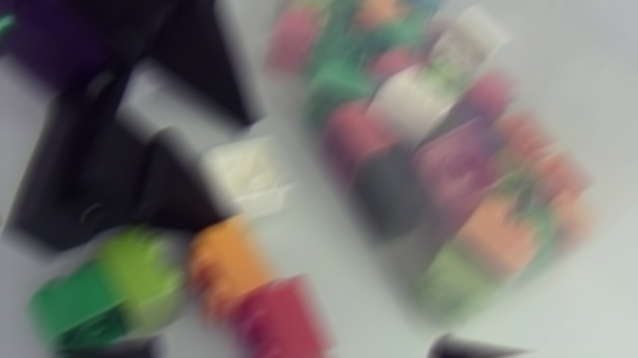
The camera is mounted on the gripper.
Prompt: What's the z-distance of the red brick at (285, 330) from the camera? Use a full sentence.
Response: The image puts the red brick at (285, 330) at a depth of 17.3 cm.

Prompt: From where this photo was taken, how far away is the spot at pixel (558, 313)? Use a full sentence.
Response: In camera coordinates, the spot at pixel (558, 313) has a depth of 24.1 cm.

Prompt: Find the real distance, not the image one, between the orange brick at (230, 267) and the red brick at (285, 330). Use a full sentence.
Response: From the orange brick at (230, 267) to the red brick at (285, 330) it is 3.3 cm.

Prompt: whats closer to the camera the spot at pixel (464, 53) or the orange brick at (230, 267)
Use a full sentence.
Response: When the spot at pixel (464, 53) and the orange brick at (230, 267) are compared by distance to the camera, the closer is the spot at pixel (464, 53).

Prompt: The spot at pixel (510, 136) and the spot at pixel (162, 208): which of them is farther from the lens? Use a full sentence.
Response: When the spot at pixel (510, 136) and the spot at pixel (162, 208) are compared by camera distance, the farther is the spot at pixel (162, 208).

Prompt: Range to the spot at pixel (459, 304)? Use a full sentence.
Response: The range from the camera to the spot at pixel (459, 304) is 18.8 cm.

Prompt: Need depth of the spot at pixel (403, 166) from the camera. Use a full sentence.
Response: The estimated depth of the spot at pixel (403, 166) from the camera is 19.6 cm.

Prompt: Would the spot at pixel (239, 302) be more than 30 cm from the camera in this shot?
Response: no

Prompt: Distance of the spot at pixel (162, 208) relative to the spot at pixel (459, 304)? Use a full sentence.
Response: The spot at pixel (459, 304) and the spot at pixel (162, 208) are 12.0 cm apart.

